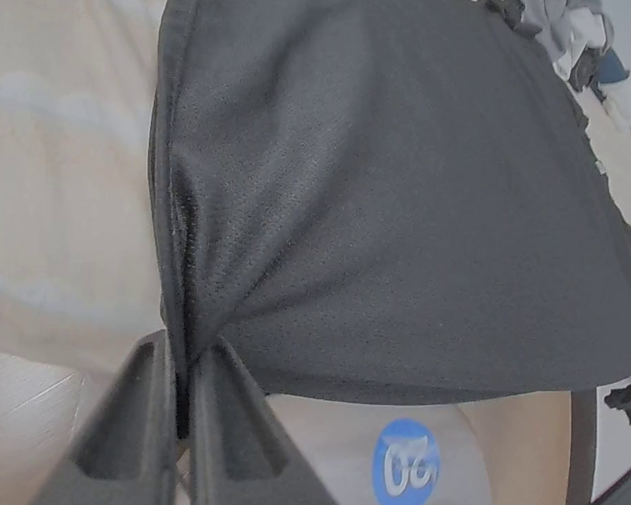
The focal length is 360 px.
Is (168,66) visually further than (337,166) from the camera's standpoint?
No

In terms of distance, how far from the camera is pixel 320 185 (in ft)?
0.524

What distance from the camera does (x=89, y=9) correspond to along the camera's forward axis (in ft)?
0.378

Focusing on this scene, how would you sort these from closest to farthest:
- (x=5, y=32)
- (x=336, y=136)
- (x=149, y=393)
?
1. (x=149, y=393)
2. (x=5, y=32)
3. (x=336, y=136)

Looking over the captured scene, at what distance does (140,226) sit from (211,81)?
0.070m

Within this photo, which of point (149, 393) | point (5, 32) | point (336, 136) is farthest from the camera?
point (336, 136)

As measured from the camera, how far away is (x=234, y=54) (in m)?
0.147

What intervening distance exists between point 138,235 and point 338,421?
0.276 metres

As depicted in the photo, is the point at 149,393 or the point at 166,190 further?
the point at 166,190

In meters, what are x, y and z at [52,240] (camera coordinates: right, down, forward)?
(-0.085, 0.000, 0.099)

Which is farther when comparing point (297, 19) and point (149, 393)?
point (297, 19)

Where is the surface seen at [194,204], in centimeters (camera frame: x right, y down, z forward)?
(-4.1, -1.6, 12.0)

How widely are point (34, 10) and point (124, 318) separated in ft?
0.467

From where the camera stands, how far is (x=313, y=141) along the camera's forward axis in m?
0.161

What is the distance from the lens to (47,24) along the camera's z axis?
102mm

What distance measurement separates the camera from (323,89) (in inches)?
6.84

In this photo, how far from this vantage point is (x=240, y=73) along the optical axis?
0.145m

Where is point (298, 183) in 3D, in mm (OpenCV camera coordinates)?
(-6, -28, 152)

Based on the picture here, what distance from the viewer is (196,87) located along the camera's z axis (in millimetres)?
133

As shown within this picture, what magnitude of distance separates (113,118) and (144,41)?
0.048 metres

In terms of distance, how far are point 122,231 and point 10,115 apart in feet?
0.201

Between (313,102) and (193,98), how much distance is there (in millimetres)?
62

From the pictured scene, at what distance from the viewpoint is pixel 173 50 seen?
0.130 meters
